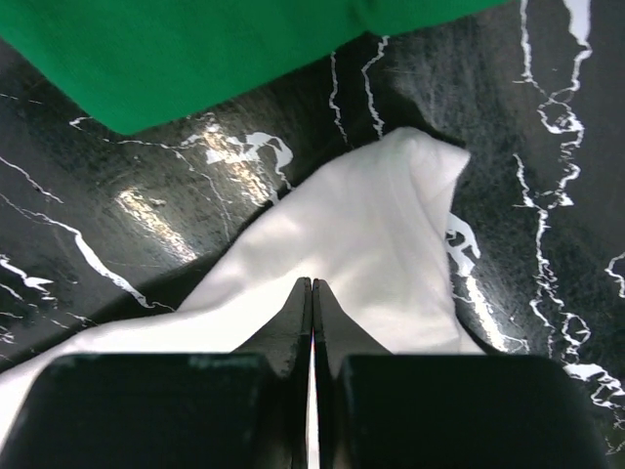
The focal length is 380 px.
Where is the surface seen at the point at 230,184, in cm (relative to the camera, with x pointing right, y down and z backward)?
(-3.2, -2.1, -14.5)

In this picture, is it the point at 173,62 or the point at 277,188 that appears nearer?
the point at 173,62

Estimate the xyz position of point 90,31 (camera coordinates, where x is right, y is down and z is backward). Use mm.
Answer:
(-48, -44, -80)

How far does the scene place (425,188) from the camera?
0.452ft

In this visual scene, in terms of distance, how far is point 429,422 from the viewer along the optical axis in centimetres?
3.1

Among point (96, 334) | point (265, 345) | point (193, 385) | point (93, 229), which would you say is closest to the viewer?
point (193, 385)

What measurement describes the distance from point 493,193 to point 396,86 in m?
0.06

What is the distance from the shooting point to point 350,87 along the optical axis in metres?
0.12

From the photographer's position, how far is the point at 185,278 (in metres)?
0.17

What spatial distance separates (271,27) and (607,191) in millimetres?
135

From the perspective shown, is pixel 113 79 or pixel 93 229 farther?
pixel 93 229

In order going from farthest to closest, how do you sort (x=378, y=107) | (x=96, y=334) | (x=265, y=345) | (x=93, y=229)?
1. (x=96, y=334)
2. (x=93, y=229)
3. (x=378, y=107)
4. (x=265, y=345)

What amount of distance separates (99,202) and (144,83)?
78mm

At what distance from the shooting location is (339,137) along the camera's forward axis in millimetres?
133

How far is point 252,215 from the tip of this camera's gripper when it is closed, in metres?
0.04

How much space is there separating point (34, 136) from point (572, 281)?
0.743 feet

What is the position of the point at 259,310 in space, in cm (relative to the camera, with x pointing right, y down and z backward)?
(-2.5, 3.1, -16.4)

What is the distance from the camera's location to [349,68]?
12.0 cm

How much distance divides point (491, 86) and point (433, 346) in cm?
11.1

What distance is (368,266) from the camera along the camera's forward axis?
5.96 inches

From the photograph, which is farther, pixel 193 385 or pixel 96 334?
pixel 96 334

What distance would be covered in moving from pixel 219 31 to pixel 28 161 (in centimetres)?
10.3

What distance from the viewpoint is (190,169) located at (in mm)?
142

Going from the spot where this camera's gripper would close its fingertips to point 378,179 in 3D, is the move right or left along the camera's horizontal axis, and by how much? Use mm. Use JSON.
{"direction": "right", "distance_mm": 24}

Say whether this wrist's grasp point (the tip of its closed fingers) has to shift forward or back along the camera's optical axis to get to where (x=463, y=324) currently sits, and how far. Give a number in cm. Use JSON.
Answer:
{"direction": "forward", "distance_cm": 3.9}

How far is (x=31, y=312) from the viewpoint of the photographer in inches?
7.57

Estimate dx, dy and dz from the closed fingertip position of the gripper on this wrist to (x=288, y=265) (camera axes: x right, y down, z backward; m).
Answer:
(-0.009, -0.009, -0.006)
